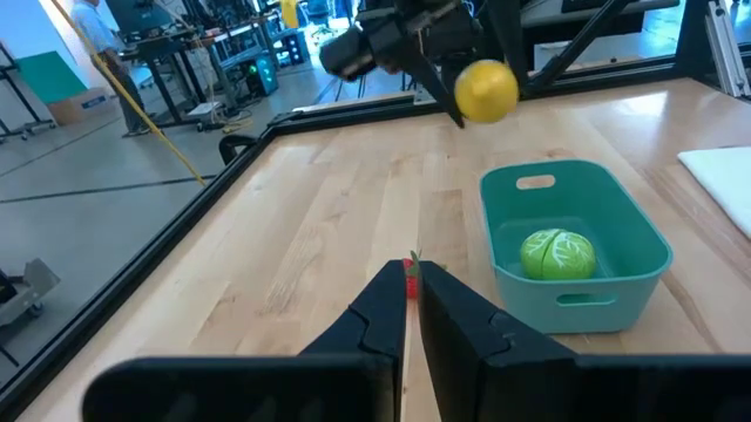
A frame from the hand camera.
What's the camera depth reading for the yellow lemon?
roughly 23.9 cm

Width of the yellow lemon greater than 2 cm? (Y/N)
Y

